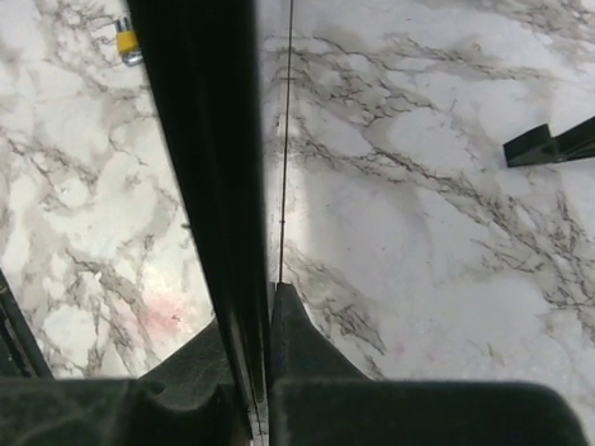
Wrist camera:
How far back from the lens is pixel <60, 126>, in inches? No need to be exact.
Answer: Maybe 18 inches.
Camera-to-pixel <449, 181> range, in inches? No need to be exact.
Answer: 14 inches or so.
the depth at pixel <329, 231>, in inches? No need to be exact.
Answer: It's 14 inches away.
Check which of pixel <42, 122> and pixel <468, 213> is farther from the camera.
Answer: The farther one is pixel <42, 122>.
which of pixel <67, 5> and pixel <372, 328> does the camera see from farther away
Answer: Probably pixel <67, 5>.
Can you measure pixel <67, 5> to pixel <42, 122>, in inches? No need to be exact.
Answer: Just about 6 inches.
